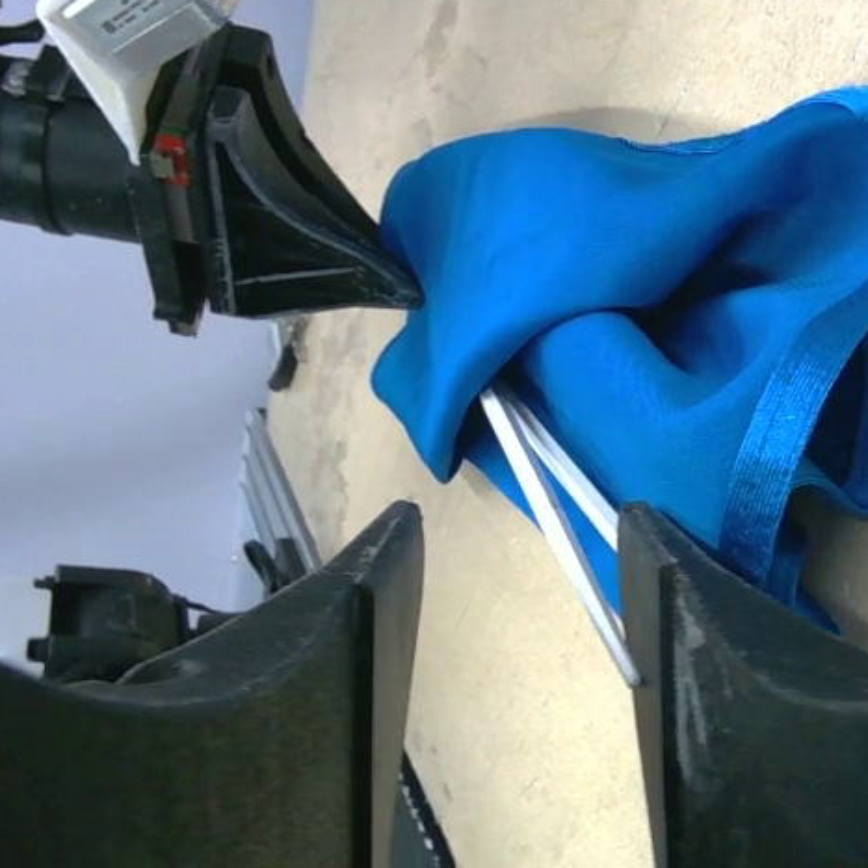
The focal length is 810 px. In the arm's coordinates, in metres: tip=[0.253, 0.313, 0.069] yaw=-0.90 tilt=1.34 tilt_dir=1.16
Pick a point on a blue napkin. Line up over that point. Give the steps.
Blue napkin: pixel (668, 281)
Where the gripper would land: (624, 518)
Offset right in the image: about 0.010 m
Offset up in the image: about 0.046 m
Image right, in the arm's axes = (cos(yaw), sin(yaw)) = (cos(-0.90), sin(-0.90)) = (0.622, -0.783)
Image up, in the arm's axes = (-sin(yaw), cos(yaw)) = (0.783, 0.622)
Move = offset right * image right + offset up * image up = 0.010 * (0.622, -0.783) + 0.046 * (0.783, 0.622) = (0.042, 0.021) m
Target = tip + move = (0.253, 0.313) + (0.042, 0.021) = (0.295, 0.334) m
Length of the move = sqrt(0.042^2 + 0.021^2) = 0.047 m
Lined up before moving (within 0.02 m)? 0.047 >= 0.02, so no
